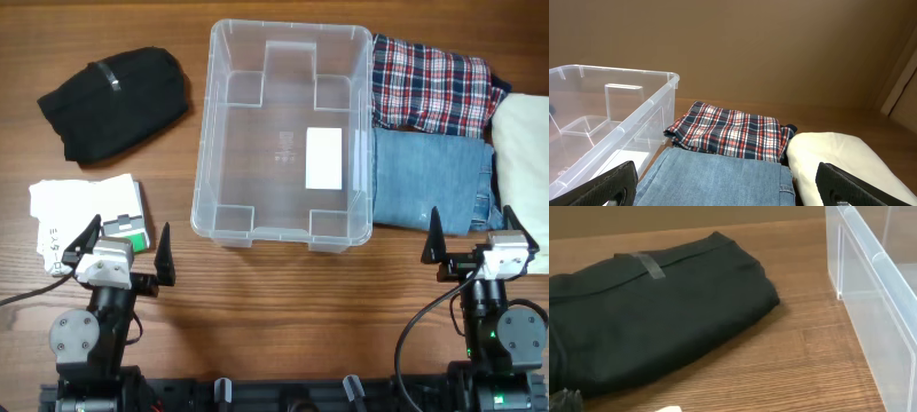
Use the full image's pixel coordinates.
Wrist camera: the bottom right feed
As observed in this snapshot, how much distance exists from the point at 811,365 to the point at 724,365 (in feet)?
0.261

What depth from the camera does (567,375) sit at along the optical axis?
0.302 meters

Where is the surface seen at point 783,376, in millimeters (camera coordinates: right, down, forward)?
(45, 59, 341)

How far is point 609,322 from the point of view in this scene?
14.06 inches

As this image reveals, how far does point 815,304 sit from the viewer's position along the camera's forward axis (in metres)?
0.421

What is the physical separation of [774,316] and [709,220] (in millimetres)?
262

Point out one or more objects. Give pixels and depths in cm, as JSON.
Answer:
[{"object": "folded black garment", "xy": [638, 311], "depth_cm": 37.2}]

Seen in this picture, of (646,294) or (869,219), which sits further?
(869,219)

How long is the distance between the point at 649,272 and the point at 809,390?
0.673 ft

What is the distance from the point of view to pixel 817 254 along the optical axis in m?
0.514

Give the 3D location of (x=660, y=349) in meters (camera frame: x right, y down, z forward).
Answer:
(-0.061, 0.033, 0.338)

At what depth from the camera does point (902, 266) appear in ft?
1.521

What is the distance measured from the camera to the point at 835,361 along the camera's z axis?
1.146 ft

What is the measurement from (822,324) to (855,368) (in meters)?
0.067

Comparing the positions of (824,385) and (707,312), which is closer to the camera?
(824,385)

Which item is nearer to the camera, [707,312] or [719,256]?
[707,312]

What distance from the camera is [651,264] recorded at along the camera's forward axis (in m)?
0.422

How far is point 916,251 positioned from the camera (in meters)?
0.465
